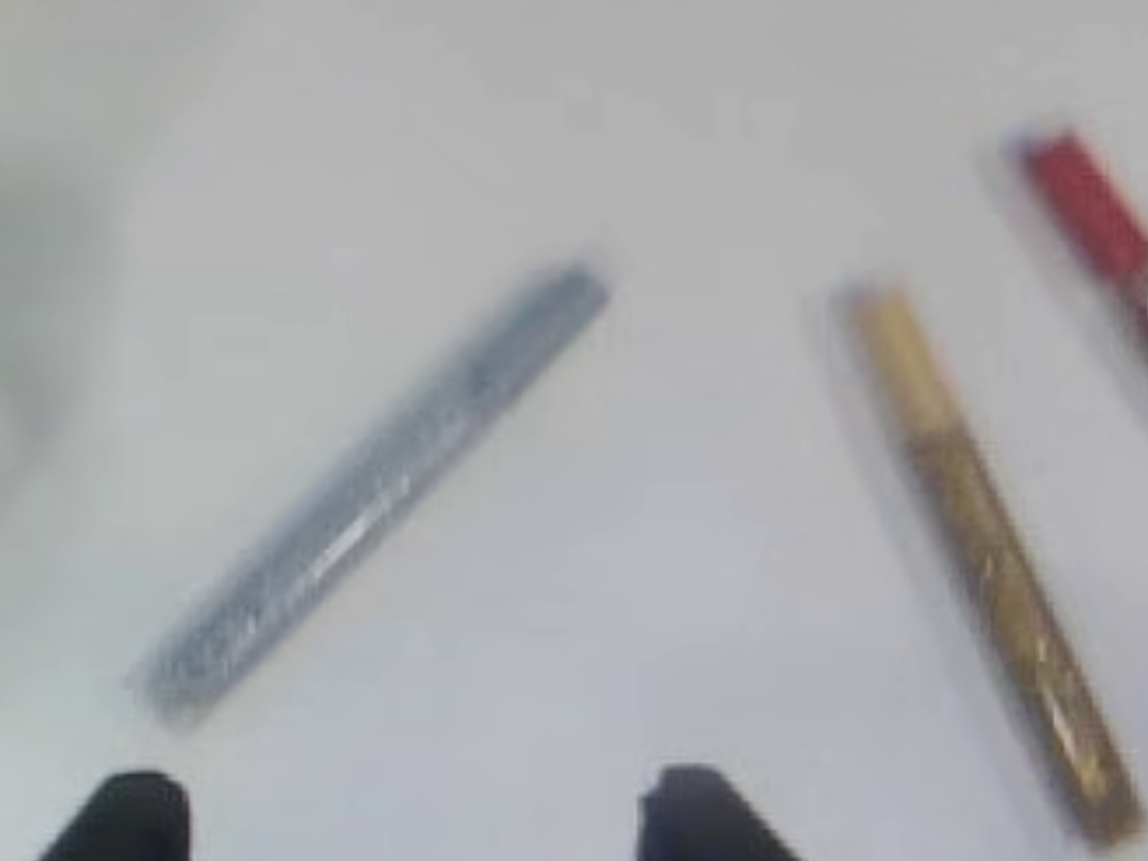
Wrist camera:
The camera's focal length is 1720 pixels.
Measured side to side, is the silver pen at column 376, row 491 larger than 3 cm? Return a boolean.
False
Guess the length of the silver pen at column 376, row 491. I need it in centimeters. Leave out the unit.
12.9
Camera distance of the silver pen at column 376, row 491 in centimeters? Leave out the unit.
35.5
